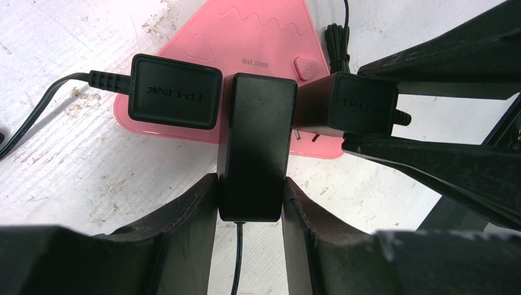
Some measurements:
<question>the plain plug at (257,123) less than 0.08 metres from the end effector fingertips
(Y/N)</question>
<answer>Y</answer>
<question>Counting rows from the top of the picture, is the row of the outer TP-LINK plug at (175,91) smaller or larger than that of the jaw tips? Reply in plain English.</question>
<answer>The row number is smaller for the outer TP-LINK plug at (175,91).</answer>
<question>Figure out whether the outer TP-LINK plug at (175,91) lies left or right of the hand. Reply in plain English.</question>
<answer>From the hand's current position, the outer TP-LINK plug at (175,91) is to the left.</answer>
